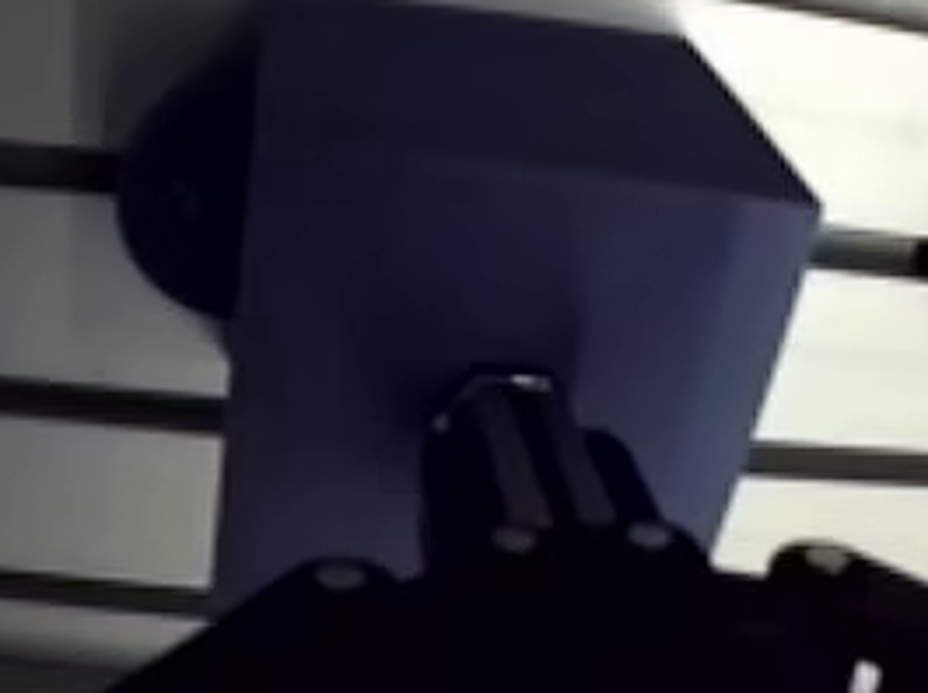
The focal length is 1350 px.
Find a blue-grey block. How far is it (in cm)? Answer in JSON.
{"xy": [530, 201], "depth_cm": 16.5}
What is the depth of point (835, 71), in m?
0.226
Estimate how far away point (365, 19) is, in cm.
21.0
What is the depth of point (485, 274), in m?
0.170
